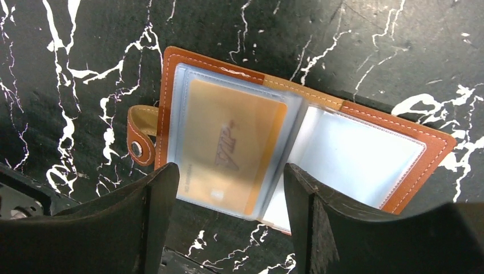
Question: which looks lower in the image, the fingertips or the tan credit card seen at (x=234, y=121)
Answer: the fingertips

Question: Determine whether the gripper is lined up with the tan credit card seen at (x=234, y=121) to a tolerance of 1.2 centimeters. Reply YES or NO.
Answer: NO

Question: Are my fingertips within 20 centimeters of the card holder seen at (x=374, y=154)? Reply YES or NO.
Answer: YES

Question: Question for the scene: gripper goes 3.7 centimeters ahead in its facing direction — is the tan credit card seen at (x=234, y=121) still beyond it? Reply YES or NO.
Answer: NO

